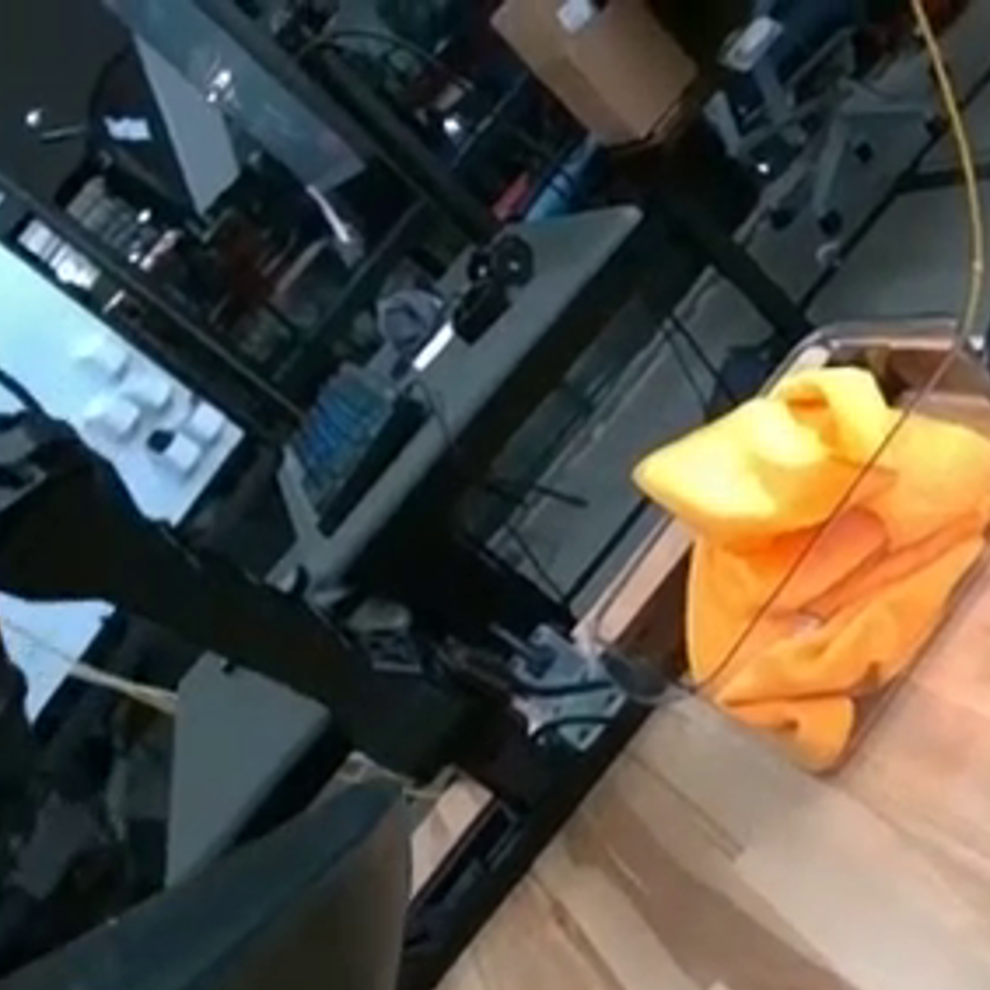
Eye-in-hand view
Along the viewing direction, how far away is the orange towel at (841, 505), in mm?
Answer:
It's about 561mm away.
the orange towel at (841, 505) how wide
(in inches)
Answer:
That'd be about 6.7in.
